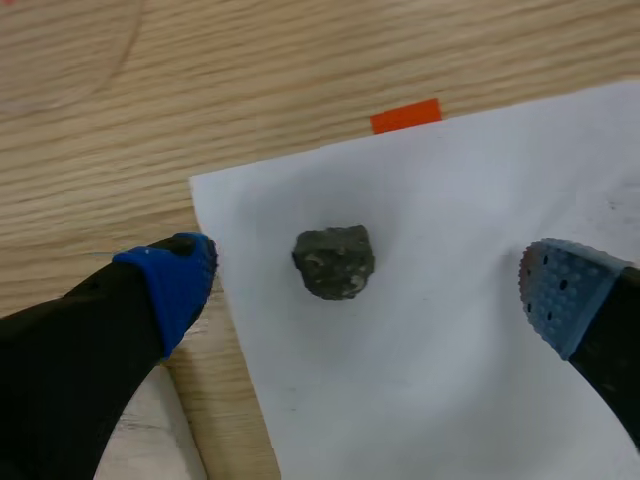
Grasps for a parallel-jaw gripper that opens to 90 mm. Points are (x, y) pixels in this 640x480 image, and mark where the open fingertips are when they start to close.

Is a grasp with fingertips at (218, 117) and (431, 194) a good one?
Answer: No

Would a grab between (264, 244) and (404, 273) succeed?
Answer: Yes

